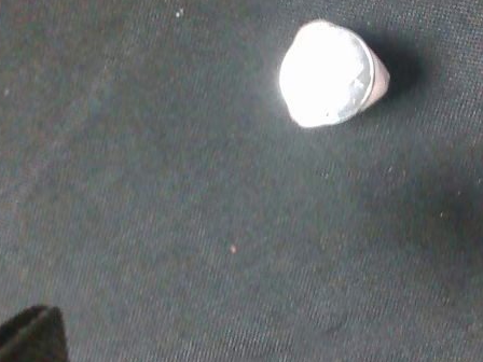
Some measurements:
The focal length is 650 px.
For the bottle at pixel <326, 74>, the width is 3.7 cm.
